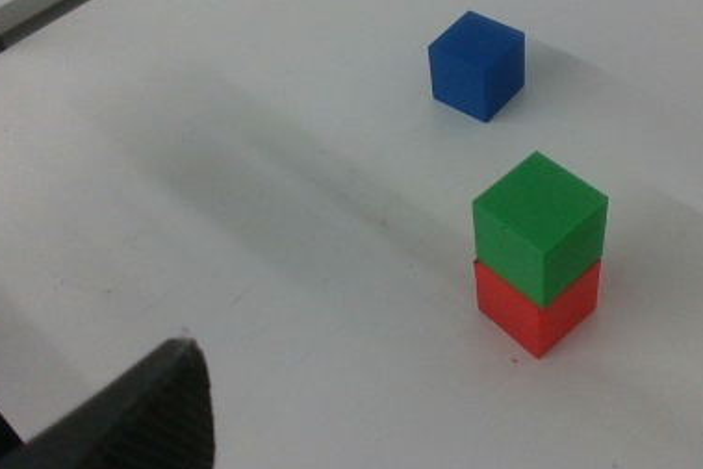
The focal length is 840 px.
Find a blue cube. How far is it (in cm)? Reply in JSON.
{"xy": [479, 50], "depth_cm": 57.8}
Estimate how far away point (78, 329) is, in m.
0.53
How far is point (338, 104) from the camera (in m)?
0.63
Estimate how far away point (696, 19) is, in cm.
65.8
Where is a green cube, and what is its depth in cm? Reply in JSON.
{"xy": [540, 210], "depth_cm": 42.6}
